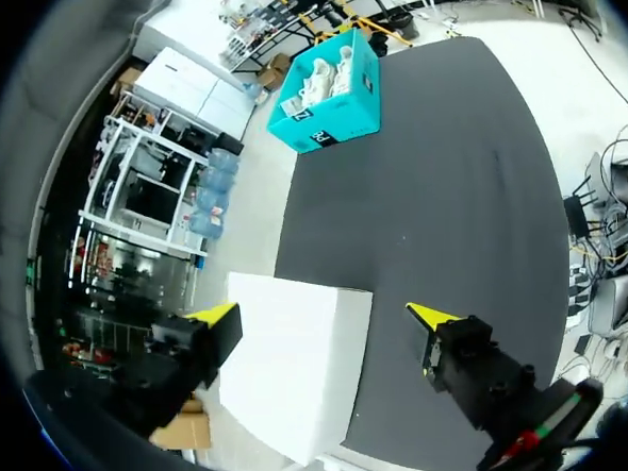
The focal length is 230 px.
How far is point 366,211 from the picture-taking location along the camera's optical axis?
49.6 cm

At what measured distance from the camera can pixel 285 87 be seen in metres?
0.64

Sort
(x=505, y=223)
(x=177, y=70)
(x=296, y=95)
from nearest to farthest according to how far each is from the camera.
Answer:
(x=505, y=223)
(x=296, y=95)
(x=177, y=70)

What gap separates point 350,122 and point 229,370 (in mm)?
685

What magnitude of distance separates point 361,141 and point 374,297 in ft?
1.31

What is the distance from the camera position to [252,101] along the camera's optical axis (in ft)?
10.13

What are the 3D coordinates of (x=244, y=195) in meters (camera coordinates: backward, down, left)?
(-2.440, -0.456, 0.794)

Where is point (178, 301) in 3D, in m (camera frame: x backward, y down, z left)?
(-3.039, 1.080, 2.196)

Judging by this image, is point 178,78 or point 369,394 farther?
point 178,78

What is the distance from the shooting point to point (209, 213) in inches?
97.29

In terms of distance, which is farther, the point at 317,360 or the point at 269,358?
the point at 269,358

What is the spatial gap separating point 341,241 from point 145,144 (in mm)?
3010

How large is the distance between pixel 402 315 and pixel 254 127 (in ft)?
10.42

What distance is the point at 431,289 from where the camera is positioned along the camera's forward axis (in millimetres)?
363

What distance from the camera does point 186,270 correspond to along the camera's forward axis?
3.06 meters

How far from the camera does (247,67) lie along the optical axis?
9.180 ft

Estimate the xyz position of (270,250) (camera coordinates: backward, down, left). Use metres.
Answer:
(-1.875, 0.127, 0.365)

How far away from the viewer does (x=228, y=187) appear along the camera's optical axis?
268.1cm

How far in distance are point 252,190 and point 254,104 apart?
6.008 ft

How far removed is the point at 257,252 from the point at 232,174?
4.300 feet

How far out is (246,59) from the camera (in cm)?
242.8

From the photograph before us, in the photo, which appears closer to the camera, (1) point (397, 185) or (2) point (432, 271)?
(2) point (432, 271)

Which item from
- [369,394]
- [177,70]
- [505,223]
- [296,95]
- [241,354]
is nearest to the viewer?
[505,223]
